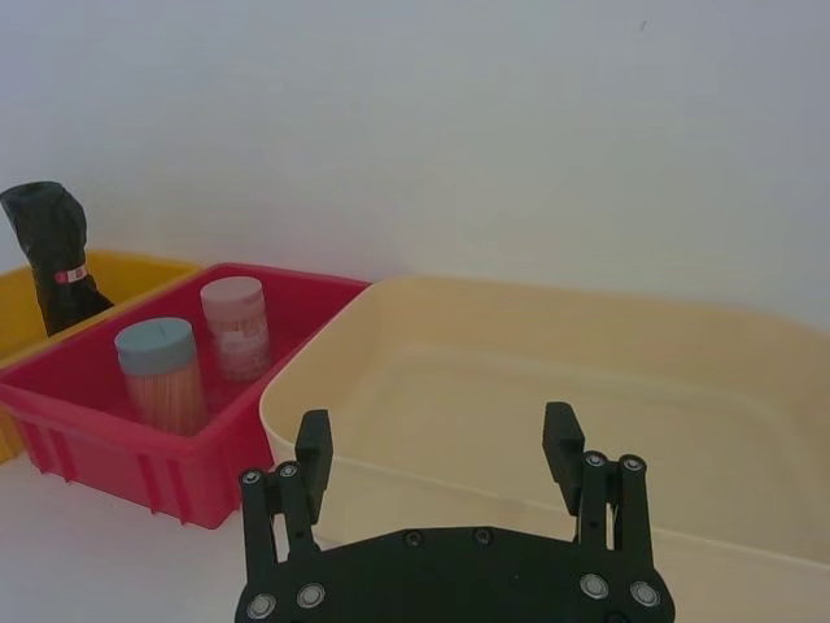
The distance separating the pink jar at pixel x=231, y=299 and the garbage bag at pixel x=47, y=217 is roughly 6.3 inches.
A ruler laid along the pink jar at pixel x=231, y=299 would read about 3.4 inches.
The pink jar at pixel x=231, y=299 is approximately 1.7 inches in width.
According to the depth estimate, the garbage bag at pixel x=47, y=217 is 15.8 inches from the camera.
